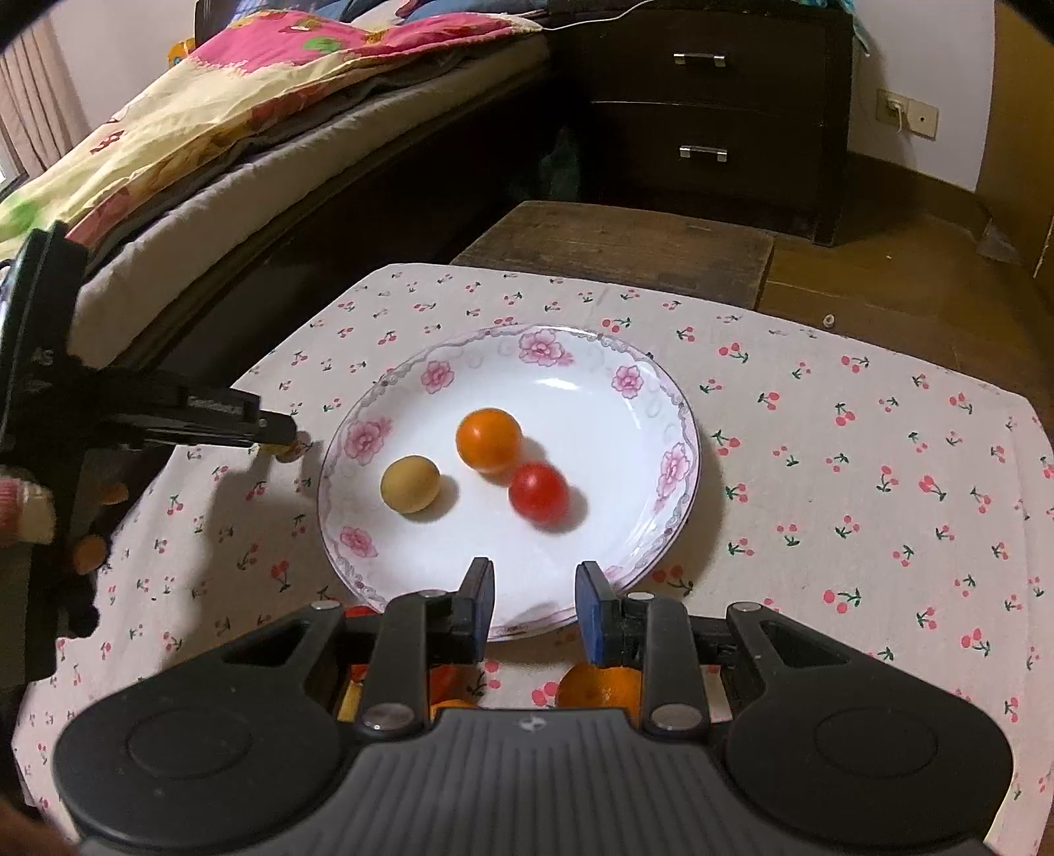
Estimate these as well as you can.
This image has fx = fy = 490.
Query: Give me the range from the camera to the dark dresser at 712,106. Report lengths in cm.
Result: Approximately 68 cm.
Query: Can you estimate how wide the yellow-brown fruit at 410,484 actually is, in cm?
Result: I'd estimate 3 cm.
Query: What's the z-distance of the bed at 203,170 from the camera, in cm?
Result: Somewhere near 31 cm.
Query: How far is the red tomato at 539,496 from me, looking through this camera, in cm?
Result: The depth is 21 cm.
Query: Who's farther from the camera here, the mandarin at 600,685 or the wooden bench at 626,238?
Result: The wooden bench is farther.
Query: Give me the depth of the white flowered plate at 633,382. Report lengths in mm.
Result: About 253 mm.
